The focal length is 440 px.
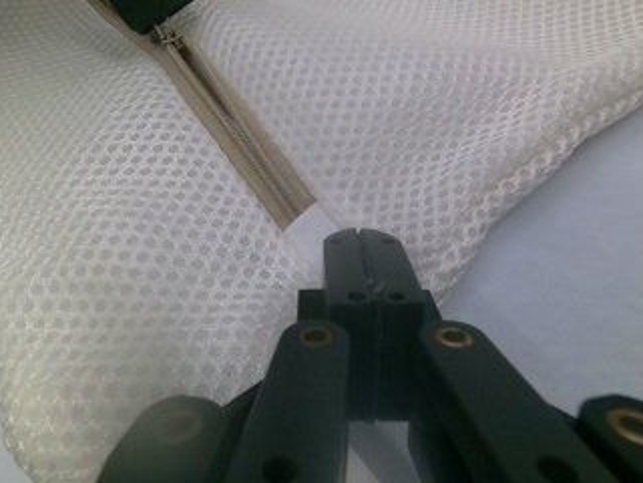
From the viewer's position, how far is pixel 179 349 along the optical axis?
0.296 ft

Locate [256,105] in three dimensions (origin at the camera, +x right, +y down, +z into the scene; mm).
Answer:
(-19, -39, 126)

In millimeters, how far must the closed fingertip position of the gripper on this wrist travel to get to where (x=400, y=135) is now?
36

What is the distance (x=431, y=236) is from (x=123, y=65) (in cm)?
11.1

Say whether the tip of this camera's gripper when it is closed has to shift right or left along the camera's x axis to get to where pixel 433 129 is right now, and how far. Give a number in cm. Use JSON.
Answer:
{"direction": "right", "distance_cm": 2.1}

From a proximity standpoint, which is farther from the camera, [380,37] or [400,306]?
[380,37]

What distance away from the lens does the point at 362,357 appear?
7.4cm

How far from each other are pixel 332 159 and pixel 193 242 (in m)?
0.041

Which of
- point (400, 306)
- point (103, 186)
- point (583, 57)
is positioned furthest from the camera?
point (583, 57)

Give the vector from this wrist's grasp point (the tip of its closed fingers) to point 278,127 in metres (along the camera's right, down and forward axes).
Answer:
(-0.021, -0.038, 0.009)

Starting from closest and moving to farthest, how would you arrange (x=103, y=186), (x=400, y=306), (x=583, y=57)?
(x=400, y=306)
(x=103, y=186)
(x=583, y=57)

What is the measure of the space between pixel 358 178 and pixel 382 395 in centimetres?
5.5

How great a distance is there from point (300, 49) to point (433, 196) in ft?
0.211

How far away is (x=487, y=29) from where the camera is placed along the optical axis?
15.3 centimetres

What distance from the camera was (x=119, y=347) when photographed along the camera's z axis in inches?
3.48

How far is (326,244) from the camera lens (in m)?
0.094

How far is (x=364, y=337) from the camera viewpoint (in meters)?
0.074

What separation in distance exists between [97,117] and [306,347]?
9.7 cm

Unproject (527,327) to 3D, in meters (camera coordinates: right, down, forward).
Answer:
(0.053, 0.022, 0.111)

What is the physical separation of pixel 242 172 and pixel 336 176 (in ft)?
0.079

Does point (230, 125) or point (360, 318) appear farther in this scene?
point (230, 125)

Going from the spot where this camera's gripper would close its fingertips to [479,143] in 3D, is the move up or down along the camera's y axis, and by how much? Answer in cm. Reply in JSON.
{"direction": "up", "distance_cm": 3.1}

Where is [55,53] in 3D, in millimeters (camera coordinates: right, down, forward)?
(-90, -64, 147)

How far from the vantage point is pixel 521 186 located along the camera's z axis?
0.108 metres

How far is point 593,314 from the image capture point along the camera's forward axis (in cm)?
11.1

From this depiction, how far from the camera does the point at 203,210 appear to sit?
101 mm

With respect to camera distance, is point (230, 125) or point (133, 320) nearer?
point (133, 320)
